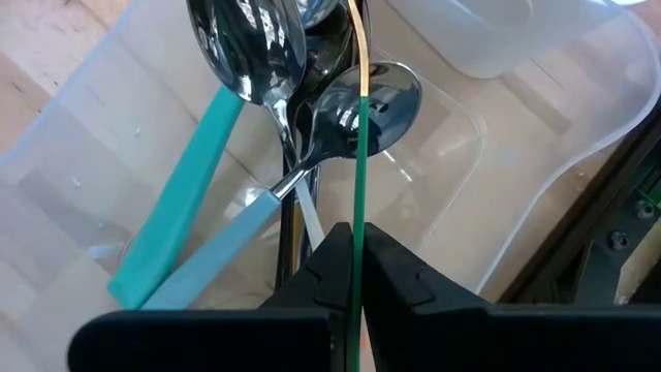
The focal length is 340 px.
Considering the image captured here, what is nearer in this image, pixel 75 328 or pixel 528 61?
pixel 75 328

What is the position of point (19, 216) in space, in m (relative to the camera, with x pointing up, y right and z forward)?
(-0.016, -0.151, 0.162)

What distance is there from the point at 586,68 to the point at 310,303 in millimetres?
211

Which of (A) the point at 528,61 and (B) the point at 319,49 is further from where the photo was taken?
(A) the point at 528,61

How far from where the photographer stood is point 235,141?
0.171 meters

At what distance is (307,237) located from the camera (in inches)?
6.03

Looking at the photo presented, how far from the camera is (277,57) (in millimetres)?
113

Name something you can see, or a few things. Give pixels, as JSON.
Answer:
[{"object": "thin green strip", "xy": [359, 155]}]

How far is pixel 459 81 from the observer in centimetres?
18.1

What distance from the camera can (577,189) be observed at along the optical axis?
17.9 cm

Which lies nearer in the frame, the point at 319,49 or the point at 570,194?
the point at 319,49

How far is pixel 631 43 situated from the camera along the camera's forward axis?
188 mm

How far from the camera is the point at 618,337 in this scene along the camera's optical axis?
0.115 feet

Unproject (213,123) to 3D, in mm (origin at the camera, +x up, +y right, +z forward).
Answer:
(26, -50, 145)

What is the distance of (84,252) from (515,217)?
0.219 metres

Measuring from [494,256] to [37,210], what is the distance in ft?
0.756

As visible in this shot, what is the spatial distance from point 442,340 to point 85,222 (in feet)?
0.587

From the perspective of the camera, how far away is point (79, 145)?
0.547 ft
